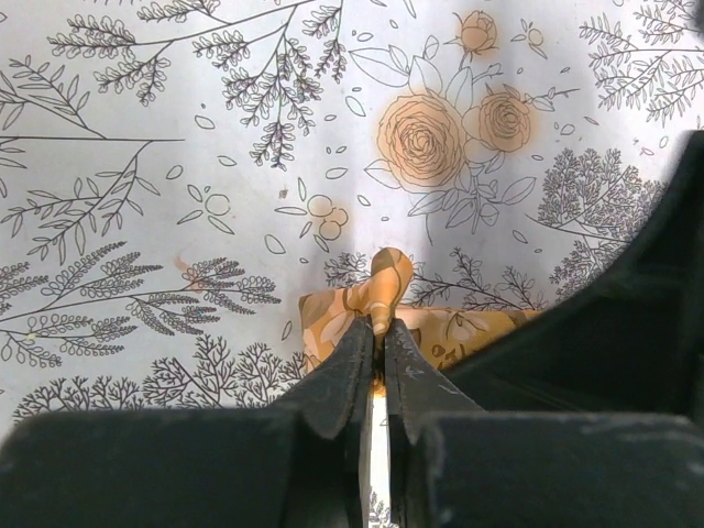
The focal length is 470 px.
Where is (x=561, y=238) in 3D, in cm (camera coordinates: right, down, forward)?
(9.6, -1.2, 20.9)

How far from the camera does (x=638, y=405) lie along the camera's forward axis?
12.1cm

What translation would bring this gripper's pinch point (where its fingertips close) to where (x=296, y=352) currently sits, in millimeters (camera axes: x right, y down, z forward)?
(-29, 13, 29)

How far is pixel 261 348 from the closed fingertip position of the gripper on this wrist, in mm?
50

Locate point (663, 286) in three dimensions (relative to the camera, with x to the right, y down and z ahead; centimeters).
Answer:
(7.8, 0.6, 11.2)

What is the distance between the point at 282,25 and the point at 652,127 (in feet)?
0.604

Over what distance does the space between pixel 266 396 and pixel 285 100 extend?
4.31 inches

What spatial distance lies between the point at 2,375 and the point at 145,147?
85 mm

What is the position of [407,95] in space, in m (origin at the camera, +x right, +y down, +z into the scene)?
(0.023, -0.069, 0.192)

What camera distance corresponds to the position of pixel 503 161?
0.203 meters

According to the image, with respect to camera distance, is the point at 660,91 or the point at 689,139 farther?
the point at 660,91

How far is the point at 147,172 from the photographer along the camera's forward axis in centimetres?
16.7

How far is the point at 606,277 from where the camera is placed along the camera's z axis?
120 mm

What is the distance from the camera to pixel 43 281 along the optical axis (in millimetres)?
158

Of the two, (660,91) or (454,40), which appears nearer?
(454,40)

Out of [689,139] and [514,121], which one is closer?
[689,139]

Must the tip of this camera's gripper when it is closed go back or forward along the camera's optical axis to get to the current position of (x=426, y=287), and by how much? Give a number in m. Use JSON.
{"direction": "forward", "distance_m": 0.043}

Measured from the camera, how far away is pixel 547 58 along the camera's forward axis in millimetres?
210

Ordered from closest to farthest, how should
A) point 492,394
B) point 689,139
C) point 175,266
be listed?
point 689,139 → point 492,394 → point 175,266

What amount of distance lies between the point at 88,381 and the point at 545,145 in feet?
0.664

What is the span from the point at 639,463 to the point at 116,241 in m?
0.167

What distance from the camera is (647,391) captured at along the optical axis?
0.119 m

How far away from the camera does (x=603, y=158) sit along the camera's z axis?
21.7 cm

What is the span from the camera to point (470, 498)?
0.097 ft

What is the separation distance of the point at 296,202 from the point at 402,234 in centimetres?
4.4

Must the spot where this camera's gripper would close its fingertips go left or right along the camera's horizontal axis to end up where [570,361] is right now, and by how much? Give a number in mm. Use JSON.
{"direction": "right", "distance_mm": 54}

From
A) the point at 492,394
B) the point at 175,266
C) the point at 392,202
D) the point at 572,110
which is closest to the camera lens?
the point at 492,394
